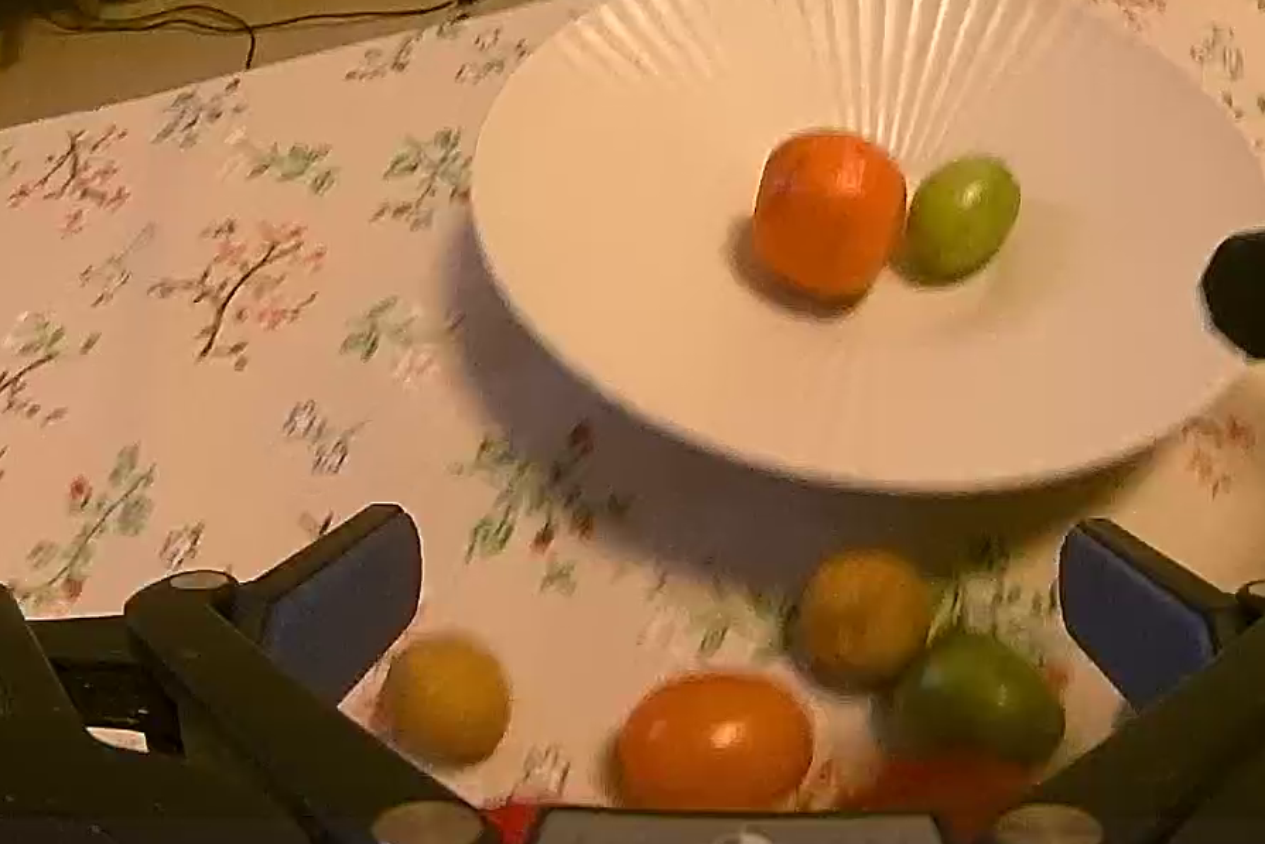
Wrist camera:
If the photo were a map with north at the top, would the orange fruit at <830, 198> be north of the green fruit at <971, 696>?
yes

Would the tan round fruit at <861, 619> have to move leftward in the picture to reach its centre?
yes

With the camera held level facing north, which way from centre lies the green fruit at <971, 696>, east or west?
east

